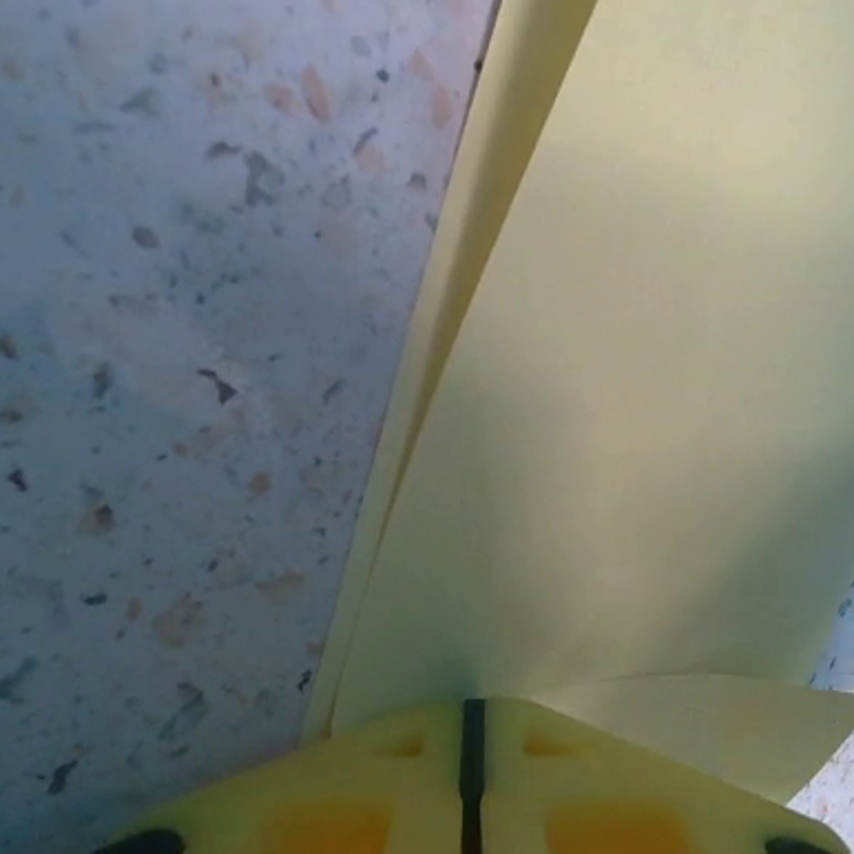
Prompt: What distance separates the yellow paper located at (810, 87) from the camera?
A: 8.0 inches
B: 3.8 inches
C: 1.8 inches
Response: B

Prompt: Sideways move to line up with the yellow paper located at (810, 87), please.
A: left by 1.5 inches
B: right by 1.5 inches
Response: B

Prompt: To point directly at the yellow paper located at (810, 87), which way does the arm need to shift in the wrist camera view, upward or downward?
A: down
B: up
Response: B

